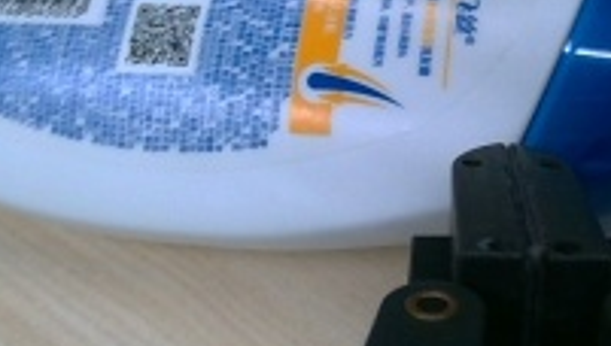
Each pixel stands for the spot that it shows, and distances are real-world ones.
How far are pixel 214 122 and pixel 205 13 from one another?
0.020m

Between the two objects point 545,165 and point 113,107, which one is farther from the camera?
point 113,107

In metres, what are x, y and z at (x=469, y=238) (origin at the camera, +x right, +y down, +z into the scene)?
(0.019, 0.008, 0.074)

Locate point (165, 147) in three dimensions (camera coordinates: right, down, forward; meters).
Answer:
(-0.023, -0.005, 0.118)

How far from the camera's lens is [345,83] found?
11.1cm

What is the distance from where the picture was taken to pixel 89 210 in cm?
12.5

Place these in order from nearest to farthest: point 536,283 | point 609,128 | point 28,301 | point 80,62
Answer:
point 536,283, point 609,128, point 80,62, point 28,301

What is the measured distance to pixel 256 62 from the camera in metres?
0.115

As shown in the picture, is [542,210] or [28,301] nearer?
[542,210]

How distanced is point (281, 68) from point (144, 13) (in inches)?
1.11

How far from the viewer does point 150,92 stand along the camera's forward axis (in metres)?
0.120

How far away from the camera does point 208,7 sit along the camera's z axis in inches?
4.76

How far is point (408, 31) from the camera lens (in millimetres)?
110

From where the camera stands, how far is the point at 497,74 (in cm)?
10.7

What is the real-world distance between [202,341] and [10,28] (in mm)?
68

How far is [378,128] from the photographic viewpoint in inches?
4.34

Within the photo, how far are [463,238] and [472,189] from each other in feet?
0.034

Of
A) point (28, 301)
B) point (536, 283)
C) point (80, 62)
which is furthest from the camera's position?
point (28, 301)

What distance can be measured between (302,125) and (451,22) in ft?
0.100

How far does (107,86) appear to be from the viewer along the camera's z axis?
122 millimetres

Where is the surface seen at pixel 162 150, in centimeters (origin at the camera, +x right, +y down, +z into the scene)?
(-2.3, -0.4, 11.9)

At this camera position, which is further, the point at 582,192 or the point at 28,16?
the point at 28,16
